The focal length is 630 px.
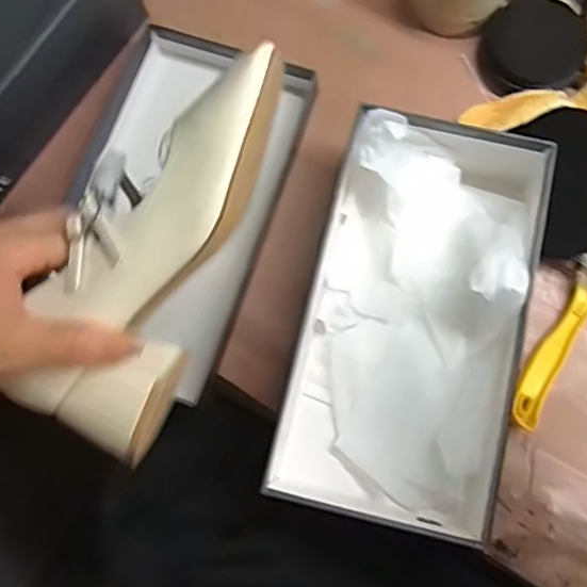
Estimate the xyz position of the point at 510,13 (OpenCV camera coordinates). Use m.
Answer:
(0.201, -0.258, 0.542)

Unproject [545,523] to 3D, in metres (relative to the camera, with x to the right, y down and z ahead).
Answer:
(0.201, 0.178, 0.494)

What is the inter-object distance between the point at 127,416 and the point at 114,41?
394 millimetres

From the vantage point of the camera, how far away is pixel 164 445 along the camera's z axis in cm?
51.2

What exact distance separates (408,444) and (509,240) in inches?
6.98

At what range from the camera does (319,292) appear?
20.60 inches

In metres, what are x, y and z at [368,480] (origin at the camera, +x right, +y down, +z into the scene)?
(0.063, 0.145, 0.506)

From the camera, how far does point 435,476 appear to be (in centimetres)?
48.4

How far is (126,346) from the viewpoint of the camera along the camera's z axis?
0.32 meters

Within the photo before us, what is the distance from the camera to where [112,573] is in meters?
0.48

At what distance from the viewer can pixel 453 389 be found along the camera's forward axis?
1.598 ft

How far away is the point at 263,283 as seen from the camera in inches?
21.82

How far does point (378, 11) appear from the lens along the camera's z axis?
0.58 metres

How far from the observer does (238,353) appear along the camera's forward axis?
1.795 ft
